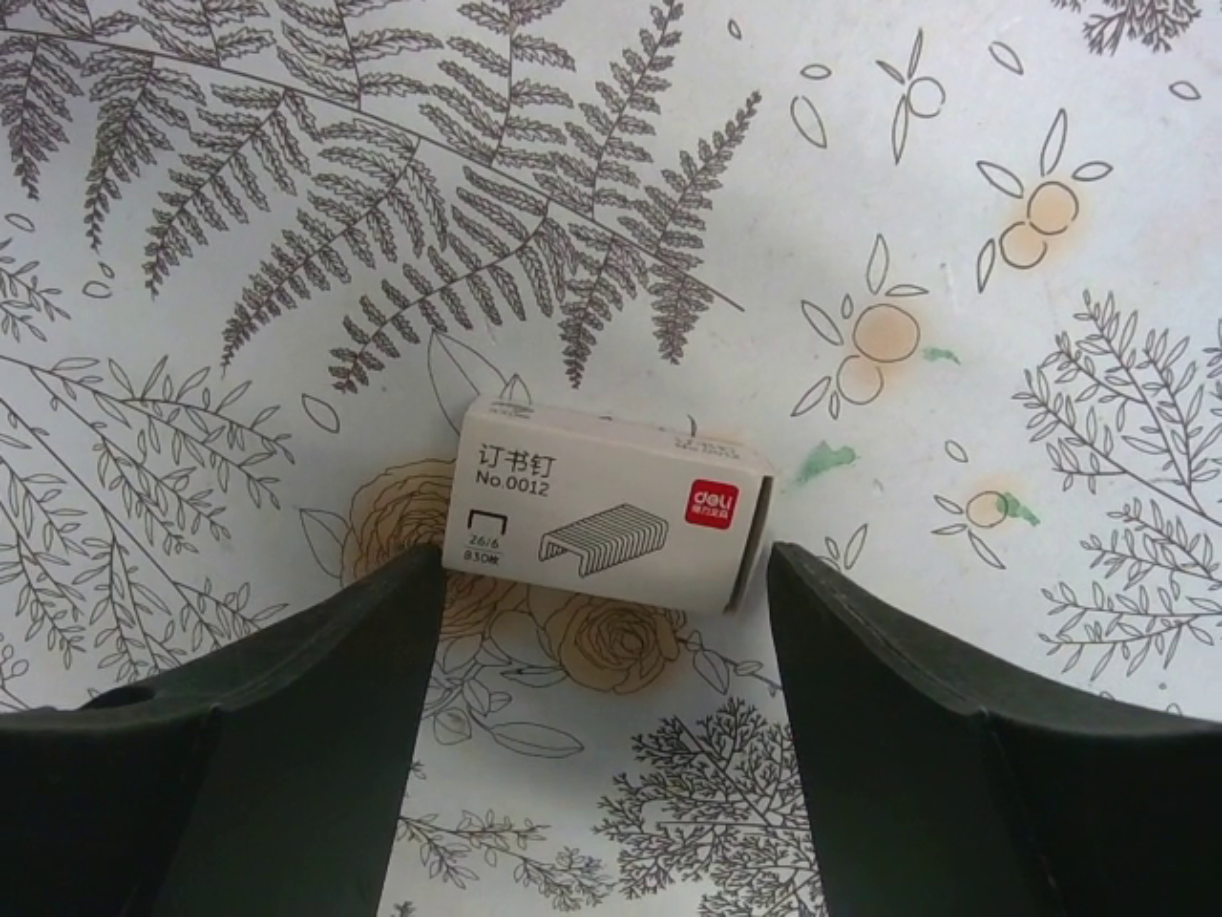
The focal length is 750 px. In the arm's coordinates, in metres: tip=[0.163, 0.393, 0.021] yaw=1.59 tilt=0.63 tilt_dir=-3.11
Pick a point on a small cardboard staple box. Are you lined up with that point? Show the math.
Small cardboard staple box: pixel (575, 501)
Spot straight below the gripper: (604, 563)
Error right in the image ≈ -0.006 m
Error up in the image ≈ 0.016 m
Image right, in the arm's axes = (cos(yaw), sin(yaw)) = (cos(1.59), sin(1.59)) = (-0.019, 1.000)
Image up, in the arm's axes = (-sin(yaw), cos(yaw)) = (-1.000, -0.019)
Move = error right * image right + error up * image up = -0.006 * (-0.019, 1.000) + 0.016 * (-1.000, -0.019) = (-0.016, -0.006) m
Goal = tip + move = (0.163, 0.393) + (-0.016, -0.006) = (0.147, 0.387) m
Distance to move = sqrt((-0.016)^2 + (-0.006)^2) = 0.017 m
Lined up (within 0.02 m)? 0.017 < 0.02, so yes
